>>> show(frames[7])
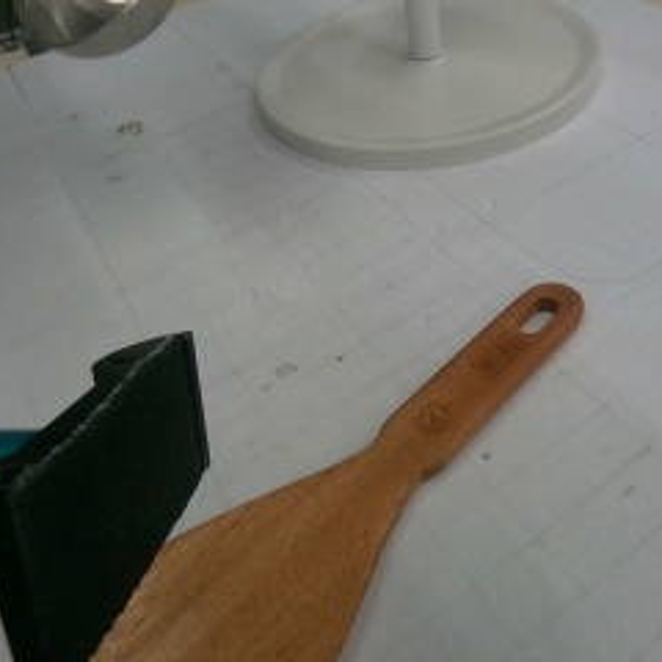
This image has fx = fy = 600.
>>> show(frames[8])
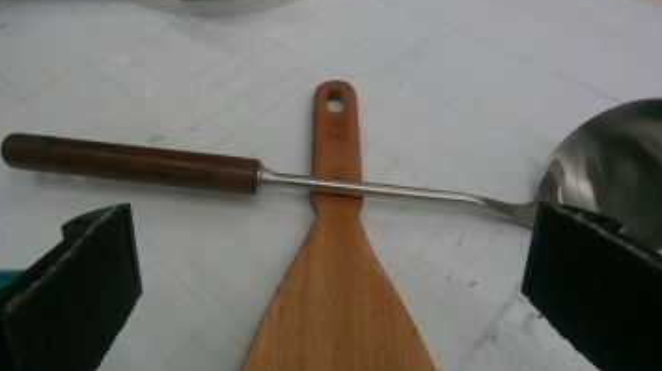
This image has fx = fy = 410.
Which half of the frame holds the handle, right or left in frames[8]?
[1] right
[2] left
[2] left
